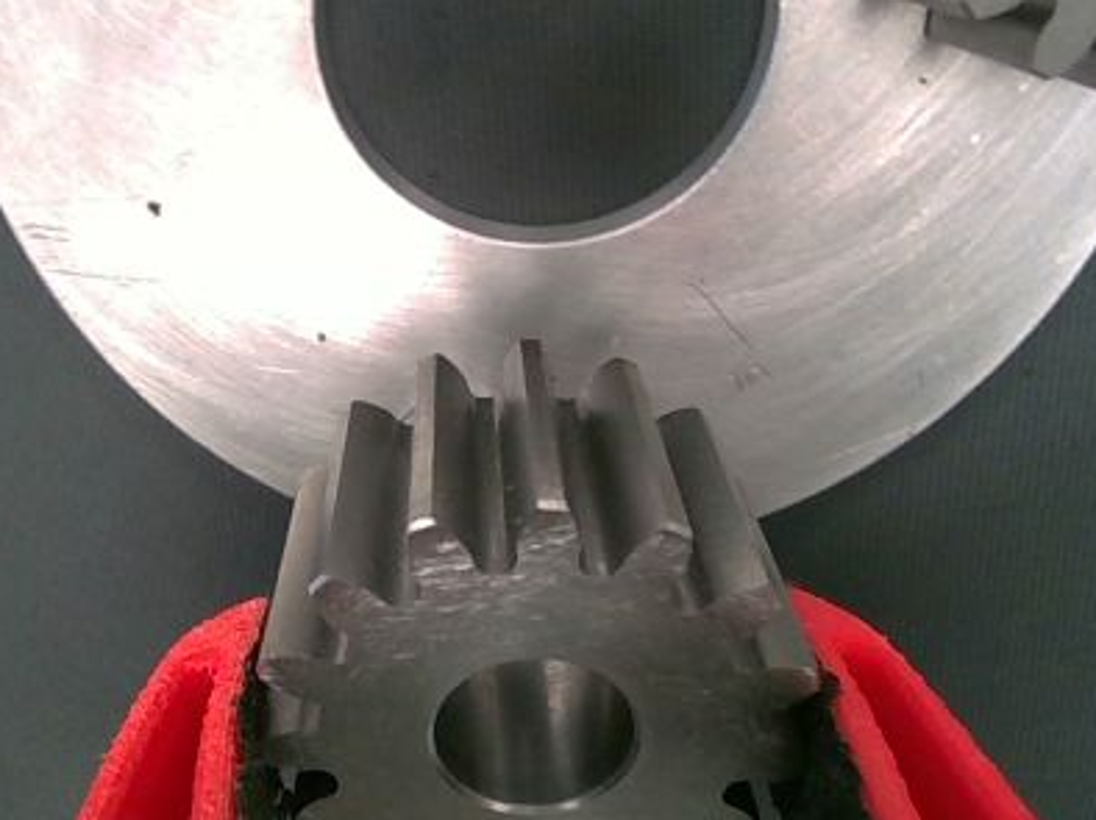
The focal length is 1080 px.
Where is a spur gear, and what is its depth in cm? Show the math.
Pixel: (535, 651)
Edge pixels: (283, 572), (799, 698)
Span in pixels = √((799 − 283)² + (698 − 572)²) = 531 px
Physical span ≈ 3.9 cm
Distance = focal length × physical span ÷ span in pixels = 1080 × 3.9 ÷ 531 = 7.9 cm
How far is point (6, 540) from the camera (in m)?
0.156
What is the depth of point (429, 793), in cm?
8.4
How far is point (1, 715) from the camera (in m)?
0.169
